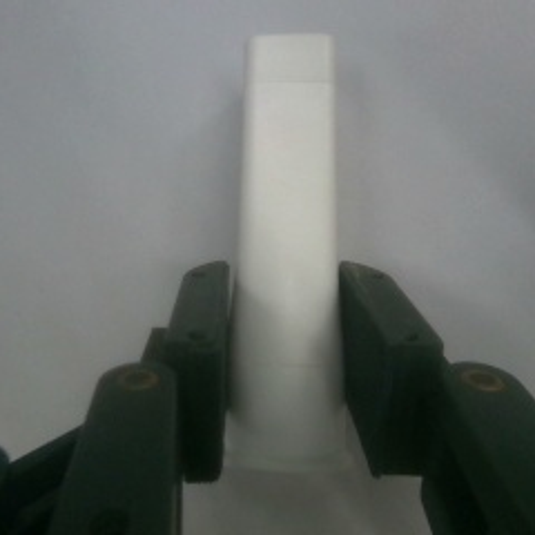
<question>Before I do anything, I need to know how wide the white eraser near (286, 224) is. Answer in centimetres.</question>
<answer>1.6 centimetres</answer>
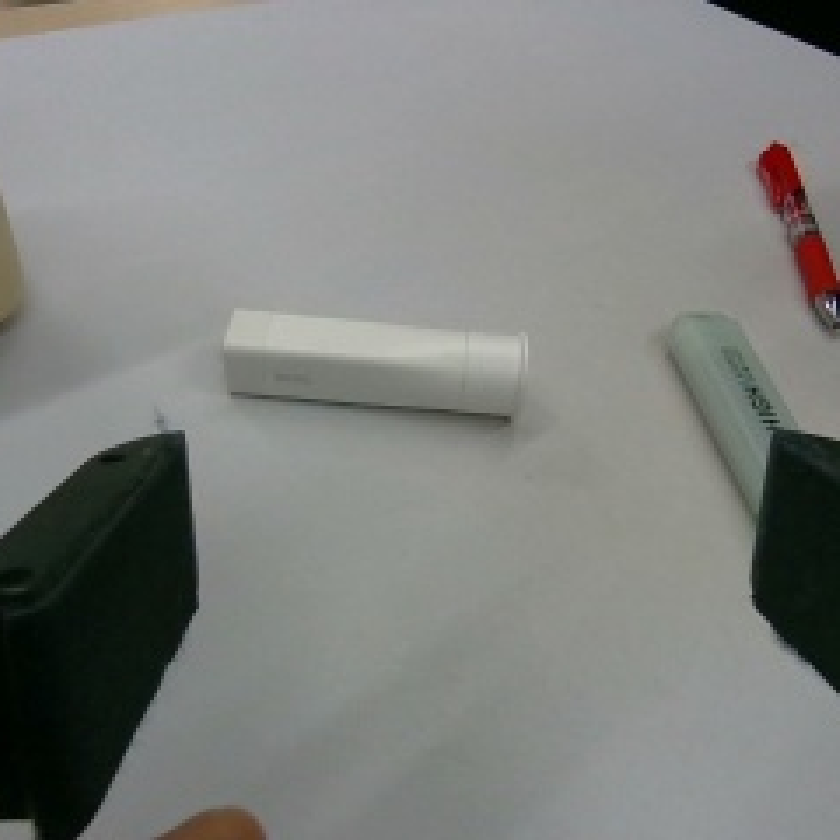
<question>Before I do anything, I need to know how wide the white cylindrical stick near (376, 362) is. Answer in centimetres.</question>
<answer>2.4 centimetres</answer>
